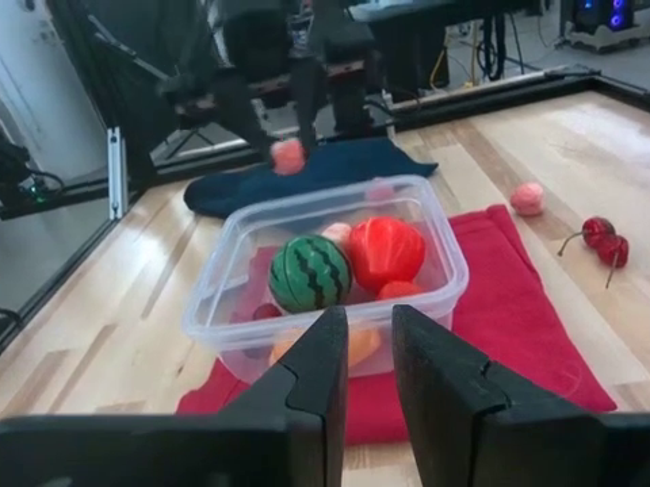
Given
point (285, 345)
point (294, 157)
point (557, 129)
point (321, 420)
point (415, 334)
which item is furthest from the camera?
point (557, 129)

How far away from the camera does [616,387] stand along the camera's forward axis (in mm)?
238

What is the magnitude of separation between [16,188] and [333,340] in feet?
2.779

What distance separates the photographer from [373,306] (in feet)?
0.768

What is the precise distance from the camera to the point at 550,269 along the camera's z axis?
0.333 meters

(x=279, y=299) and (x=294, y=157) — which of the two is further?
(x=294, y=157)

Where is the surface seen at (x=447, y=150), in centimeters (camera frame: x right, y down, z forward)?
(16.2, -12.3, 58.1)

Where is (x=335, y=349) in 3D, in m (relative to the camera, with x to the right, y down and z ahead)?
(0.002, 0.019, 0.079)

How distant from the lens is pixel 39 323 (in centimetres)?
43.6

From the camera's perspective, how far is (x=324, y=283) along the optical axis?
302 millimetres

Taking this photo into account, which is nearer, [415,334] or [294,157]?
[415,334]

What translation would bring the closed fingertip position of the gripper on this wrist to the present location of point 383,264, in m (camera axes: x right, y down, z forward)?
(0.032, -0.004, 0.208)

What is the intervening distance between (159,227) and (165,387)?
0.307m

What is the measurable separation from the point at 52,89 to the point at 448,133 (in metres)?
3.721

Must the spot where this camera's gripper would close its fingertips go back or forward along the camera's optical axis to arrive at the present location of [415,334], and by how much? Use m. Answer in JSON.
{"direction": "back", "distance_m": 0.023}

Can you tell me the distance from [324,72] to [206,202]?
26.5cm

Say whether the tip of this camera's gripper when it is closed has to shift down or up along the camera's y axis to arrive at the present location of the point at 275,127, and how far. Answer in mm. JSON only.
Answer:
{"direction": "up", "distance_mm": 117}

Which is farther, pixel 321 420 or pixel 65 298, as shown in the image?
pixel 65 298

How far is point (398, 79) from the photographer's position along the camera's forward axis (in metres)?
1.041

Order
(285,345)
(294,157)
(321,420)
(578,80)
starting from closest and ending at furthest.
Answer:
(321,420), (285,345), (294,157), (578,80)

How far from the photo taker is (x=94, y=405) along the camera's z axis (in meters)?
0.320

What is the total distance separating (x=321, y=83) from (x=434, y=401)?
34.3cm

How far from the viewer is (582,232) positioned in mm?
352

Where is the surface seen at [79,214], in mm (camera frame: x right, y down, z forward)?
(-392, -47, 697)

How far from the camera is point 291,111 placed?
37.2 centimetres

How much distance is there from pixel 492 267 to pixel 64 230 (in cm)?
60.2

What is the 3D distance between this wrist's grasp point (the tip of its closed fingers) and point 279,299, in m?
0.208
